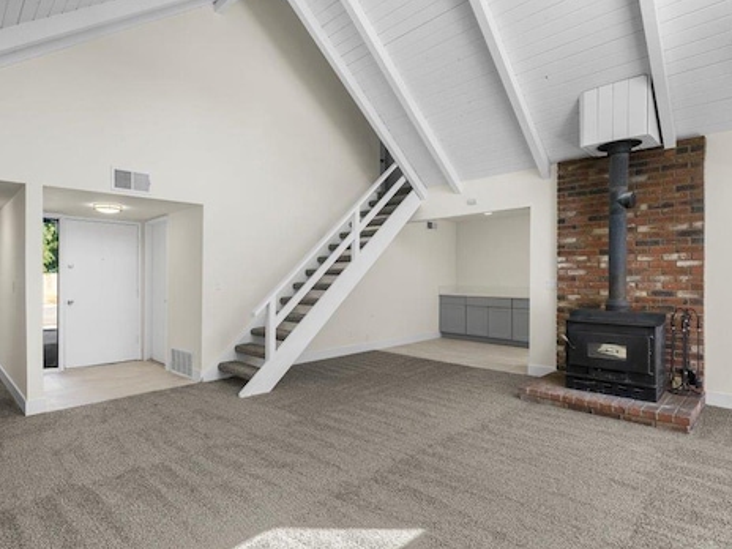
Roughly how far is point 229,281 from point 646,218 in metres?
4.77

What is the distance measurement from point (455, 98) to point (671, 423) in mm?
3847

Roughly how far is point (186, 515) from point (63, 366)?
452 cm

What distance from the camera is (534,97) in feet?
15.9

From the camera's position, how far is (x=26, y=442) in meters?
3.42

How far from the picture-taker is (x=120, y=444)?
3441mm

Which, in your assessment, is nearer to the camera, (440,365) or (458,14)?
(458,14)

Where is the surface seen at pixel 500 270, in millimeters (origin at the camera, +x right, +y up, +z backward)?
(2589, 85, -8937)

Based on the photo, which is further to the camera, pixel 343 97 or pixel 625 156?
pixel 343 97

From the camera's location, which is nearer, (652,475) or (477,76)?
(652,475)

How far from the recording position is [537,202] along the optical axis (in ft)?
19.1

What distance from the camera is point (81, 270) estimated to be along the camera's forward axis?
5.95 m

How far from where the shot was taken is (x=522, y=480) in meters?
2.98

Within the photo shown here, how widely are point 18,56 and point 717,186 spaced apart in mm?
6629

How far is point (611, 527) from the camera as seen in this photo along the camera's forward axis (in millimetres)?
2475

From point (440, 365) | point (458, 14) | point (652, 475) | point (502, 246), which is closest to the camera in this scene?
point (652, 475)

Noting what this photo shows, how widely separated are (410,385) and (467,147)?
307 cm

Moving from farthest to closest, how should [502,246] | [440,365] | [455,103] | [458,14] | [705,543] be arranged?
[502,246], [440,365], [455,103], [458,14], [705,543]

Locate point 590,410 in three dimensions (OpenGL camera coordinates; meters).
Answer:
(2.07, -1.26, -4.35)

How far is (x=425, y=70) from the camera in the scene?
5.07m

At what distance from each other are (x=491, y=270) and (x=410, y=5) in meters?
5.61

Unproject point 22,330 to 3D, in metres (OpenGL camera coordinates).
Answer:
(-3.36, -0.55, -4.26)

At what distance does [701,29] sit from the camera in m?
3.75
